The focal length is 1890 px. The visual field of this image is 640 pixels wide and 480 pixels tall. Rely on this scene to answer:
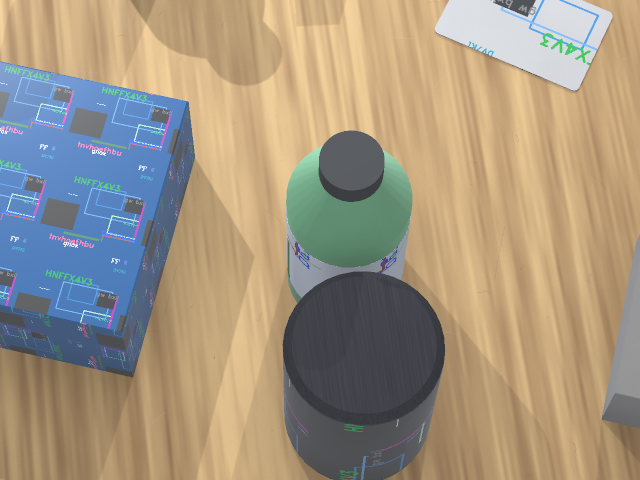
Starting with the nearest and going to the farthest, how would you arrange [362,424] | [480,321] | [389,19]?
1. [362,424]
2. [480,321]
3. [389,19]

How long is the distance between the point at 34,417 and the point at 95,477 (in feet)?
0.147

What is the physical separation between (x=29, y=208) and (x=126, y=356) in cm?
8.7

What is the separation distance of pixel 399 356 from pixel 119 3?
0.304 meters

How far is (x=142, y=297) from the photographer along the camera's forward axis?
938mm

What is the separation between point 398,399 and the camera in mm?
846

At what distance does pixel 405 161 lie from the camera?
1.012m

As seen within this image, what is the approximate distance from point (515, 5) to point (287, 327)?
0.281m

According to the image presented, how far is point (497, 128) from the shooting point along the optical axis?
102.0 centimetres

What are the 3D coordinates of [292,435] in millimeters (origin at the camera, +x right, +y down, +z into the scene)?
(-14, 96, 930)

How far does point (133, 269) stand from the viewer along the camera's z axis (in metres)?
0.913

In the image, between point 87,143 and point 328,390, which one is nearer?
point 328,390

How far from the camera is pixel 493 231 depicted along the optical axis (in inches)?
39.24

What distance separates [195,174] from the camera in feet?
3.305

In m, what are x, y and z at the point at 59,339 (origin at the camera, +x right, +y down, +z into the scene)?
(-0.129, 0.049, 0.932)

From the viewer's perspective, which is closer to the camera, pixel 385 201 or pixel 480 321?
pixel 385 201

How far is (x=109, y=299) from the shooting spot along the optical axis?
0.907 meters
